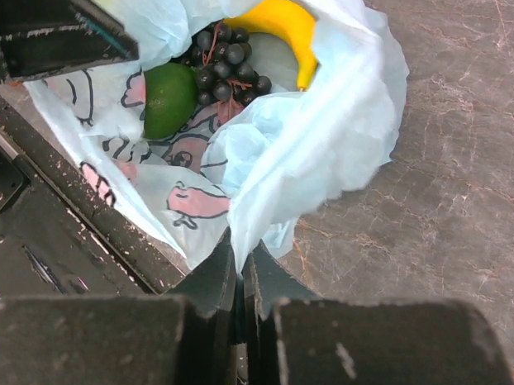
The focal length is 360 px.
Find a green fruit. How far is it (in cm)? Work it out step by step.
Position in the image: (168, 96)
Edges: (171, 62), (171, 135)
Size in the image = 135 - 62 = 73 px
Physical size ≈ 6.9 cm
Depth = focal length × physical size / size in the image = 360 × 6.9 / 73 = 34.0 cm
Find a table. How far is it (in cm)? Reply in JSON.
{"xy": [491, 158], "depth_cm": 27.9}
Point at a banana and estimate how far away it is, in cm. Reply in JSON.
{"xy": [283, 19], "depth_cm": 33.2}
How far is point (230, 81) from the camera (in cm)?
33.8
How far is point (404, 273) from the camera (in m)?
0.272
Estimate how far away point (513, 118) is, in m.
0.284
